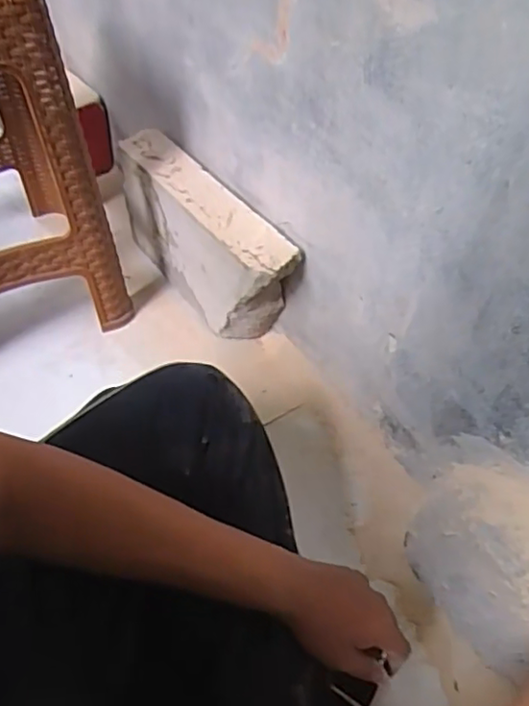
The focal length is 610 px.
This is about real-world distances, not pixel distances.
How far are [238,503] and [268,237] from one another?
37.4 centimetres

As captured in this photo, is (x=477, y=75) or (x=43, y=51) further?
(x=43, y=51)

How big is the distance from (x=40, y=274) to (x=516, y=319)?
627mm

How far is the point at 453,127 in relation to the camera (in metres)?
0.513

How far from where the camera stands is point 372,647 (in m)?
0.539

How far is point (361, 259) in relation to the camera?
0.689 meters

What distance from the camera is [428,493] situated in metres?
0.704

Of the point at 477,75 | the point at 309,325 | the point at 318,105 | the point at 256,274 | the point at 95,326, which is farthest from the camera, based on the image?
the point at 95,326

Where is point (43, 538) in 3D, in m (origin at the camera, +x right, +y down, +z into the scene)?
(-0.159, 0.133, 0.439)

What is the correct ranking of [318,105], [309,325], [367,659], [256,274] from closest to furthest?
[367,659] < [318,105] < [256,274] < [309,325]

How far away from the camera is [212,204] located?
843 mm

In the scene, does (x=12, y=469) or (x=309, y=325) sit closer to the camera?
(x=12, y=469)

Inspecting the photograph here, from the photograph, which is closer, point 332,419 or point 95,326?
point 332,419

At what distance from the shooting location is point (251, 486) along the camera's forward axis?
565mm

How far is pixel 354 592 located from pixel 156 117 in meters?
0.834

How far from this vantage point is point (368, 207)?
64.5 cm

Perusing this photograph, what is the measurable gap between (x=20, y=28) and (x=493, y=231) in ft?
1.785

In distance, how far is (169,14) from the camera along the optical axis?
896mm

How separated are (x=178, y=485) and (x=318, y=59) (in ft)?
1.472

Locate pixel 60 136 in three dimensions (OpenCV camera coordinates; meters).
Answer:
(-0.254, -0.269, 0.756)

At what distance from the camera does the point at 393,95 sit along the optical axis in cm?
56.2

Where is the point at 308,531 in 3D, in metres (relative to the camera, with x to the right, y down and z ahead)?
(0.053, 0.216, 0.748)

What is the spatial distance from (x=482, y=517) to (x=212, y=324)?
1.628 feet
